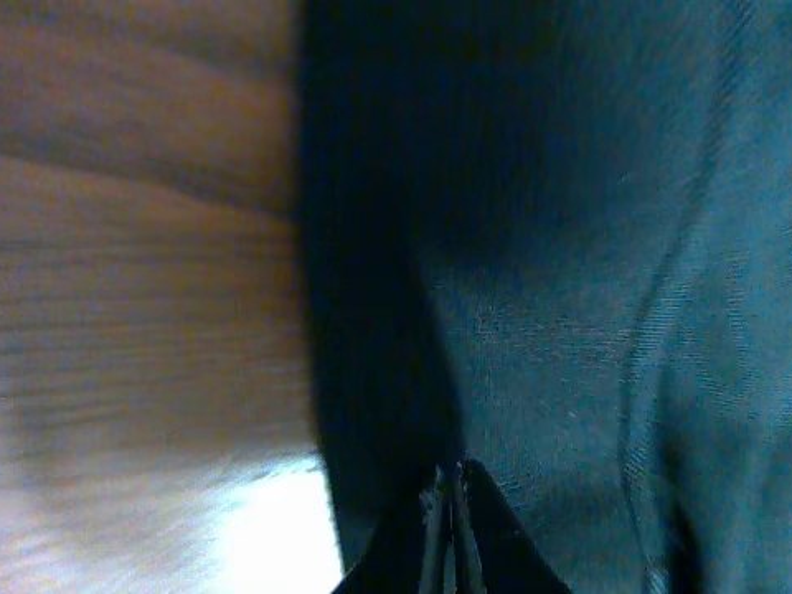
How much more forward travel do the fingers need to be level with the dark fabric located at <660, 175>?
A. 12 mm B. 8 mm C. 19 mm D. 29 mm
D

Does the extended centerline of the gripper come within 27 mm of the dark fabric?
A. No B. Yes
A

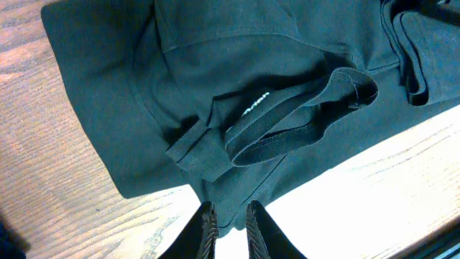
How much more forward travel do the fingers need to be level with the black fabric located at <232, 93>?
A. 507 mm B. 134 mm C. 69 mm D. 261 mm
B

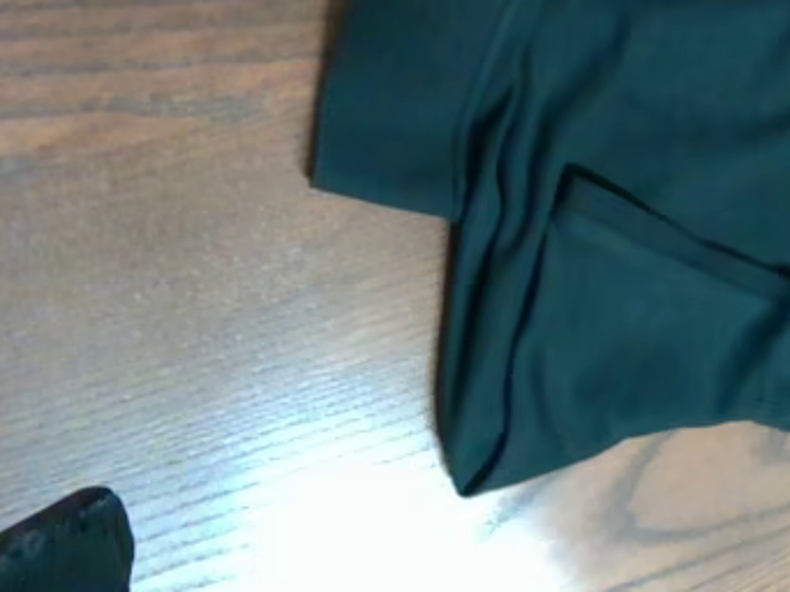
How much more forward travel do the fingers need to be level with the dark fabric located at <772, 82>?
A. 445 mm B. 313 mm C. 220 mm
B

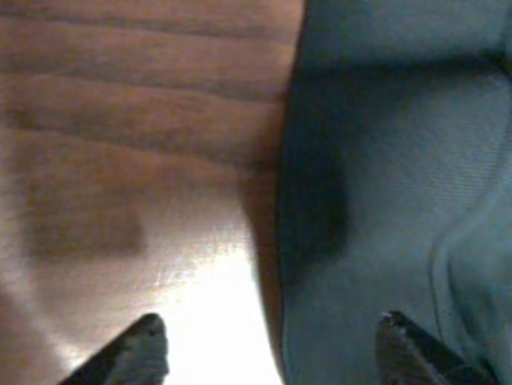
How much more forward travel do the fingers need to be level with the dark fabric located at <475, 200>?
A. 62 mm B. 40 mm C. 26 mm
B

